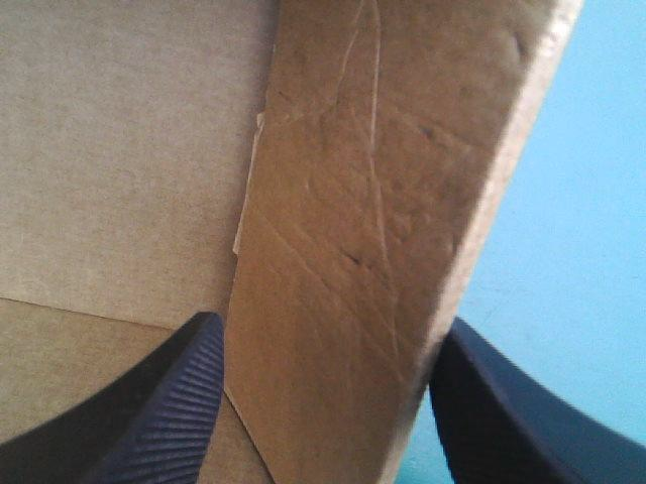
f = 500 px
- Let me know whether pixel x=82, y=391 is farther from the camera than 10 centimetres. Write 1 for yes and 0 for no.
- 1
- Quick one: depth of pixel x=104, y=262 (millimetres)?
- 217 millimetres
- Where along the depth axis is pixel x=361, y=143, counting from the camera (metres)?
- 0.13 metres
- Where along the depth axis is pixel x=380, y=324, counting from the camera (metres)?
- 0.12 metres
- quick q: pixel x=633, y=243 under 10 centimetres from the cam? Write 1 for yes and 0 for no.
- 0
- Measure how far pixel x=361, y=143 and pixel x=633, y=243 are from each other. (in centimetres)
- 19 centimetres
